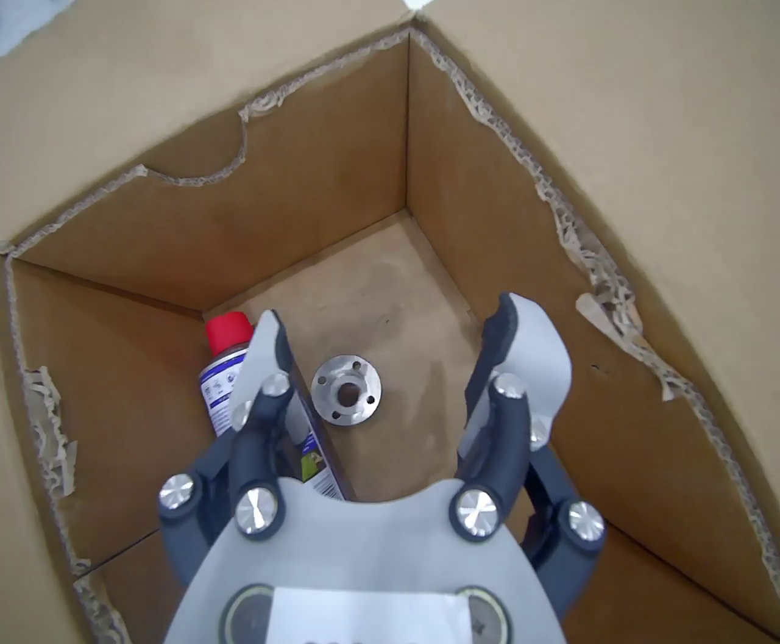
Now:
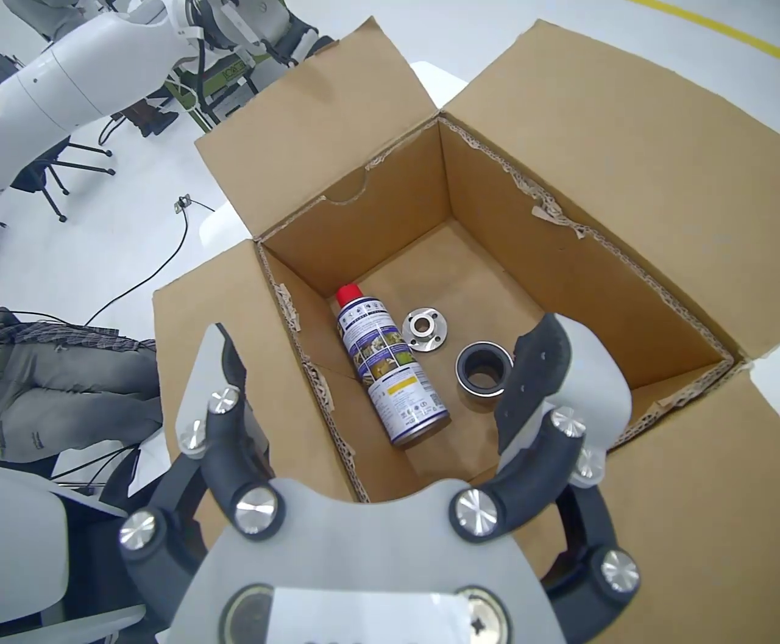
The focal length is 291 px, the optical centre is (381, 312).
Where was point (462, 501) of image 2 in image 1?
on the gripper
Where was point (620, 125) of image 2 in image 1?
out of view
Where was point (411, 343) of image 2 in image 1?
[321, 411]
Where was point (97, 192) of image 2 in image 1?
out of view
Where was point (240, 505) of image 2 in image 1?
on the gripper
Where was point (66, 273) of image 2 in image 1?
out of view
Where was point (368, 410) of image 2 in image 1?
hidden
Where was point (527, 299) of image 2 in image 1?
hidden
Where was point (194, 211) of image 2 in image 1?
hidden
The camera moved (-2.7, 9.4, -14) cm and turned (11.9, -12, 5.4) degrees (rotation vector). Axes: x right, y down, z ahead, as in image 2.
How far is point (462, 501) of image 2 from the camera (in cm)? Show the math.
Match in image 1: it moves with the camera, so can't triangulate
Depth by eye ≈ 5.4 cm
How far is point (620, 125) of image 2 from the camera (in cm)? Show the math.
Match in image 1: out of view, so can't triangulate
Depth by eye ≈ 19.5 cm
